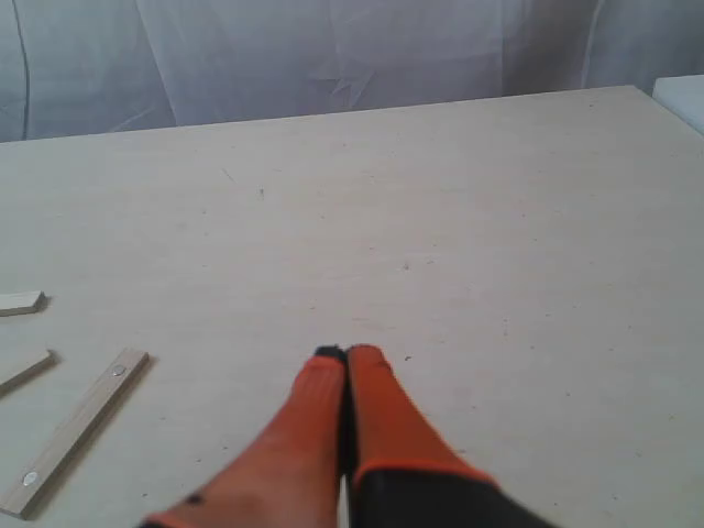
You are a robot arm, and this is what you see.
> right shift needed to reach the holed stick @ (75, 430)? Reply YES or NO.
NO
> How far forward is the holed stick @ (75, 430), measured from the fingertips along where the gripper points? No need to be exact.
About 16 cm along the axis.
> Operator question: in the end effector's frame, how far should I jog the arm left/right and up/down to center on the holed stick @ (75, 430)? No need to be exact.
Move the gripper 16 cm left and 14 cm down.
